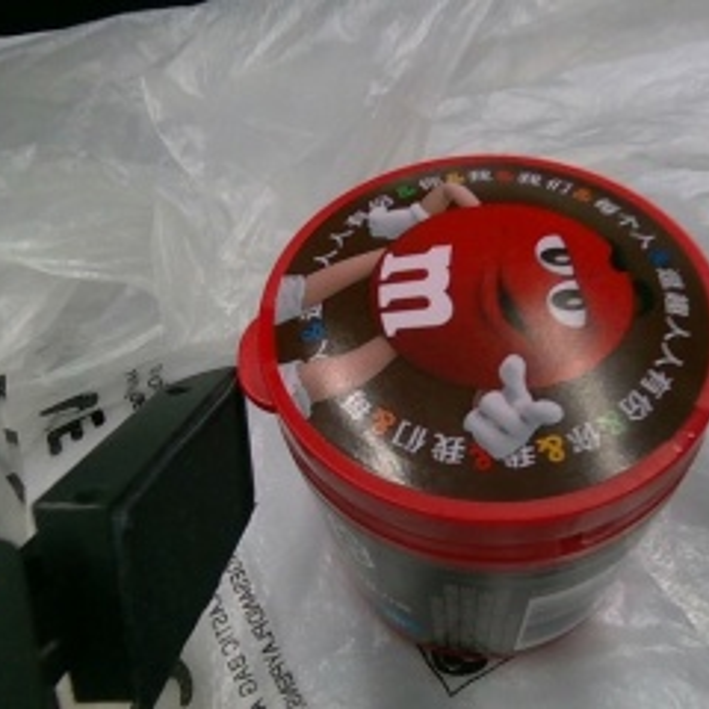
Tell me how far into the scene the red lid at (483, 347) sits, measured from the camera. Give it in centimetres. 7.9 centimetres
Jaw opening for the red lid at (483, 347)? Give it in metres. 0.061 metres
